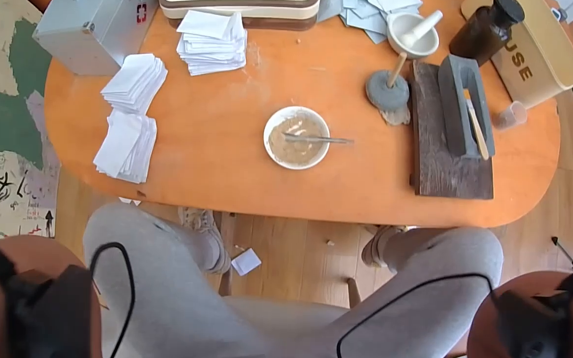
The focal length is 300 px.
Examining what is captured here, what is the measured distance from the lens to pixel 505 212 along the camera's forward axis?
0.449 m

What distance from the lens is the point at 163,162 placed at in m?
0.449

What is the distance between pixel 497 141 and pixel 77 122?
79.9 cm

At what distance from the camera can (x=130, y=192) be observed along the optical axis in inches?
17.30

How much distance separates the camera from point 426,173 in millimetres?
417

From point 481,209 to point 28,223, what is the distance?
1.485m

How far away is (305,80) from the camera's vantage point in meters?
0.475

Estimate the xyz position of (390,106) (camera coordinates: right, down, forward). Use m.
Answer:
(0.167, -0.115, 0.452)

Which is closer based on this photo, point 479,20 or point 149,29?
point 479,20

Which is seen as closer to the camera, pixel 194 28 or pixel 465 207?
pixel 194 28

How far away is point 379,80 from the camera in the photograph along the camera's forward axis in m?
0.451

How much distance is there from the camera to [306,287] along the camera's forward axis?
3.442ft

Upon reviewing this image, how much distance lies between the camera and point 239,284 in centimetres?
105.9

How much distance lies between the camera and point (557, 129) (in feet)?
1.588

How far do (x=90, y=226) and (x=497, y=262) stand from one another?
595 mm

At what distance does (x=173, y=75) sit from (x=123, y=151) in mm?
167

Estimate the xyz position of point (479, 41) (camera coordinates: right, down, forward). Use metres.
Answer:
(0.355, -0.251, 0.425)

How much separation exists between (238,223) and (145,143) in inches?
27.05

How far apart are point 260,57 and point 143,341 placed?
497 mm

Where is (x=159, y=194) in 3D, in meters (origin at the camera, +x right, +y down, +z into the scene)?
(-0.198, 0.024, 0.442)

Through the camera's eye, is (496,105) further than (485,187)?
Yes
